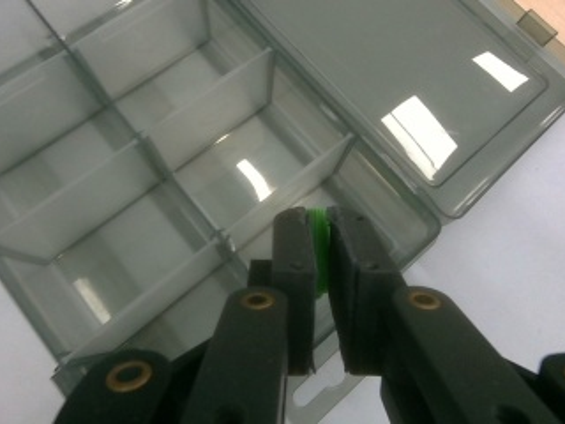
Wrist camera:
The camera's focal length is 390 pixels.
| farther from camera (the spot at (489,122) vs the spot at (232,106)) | the spot at (489,122) |
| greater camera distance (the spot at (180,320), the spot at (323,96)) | the spot at (323,96) |
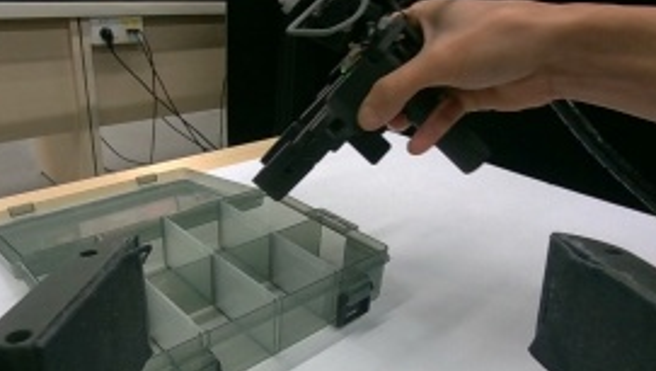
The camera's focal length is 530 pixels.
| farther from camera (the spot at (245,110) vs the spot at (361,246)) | the spot at (245,110) |
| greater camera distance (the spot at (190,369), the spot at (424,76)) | the spot at (424,76) |
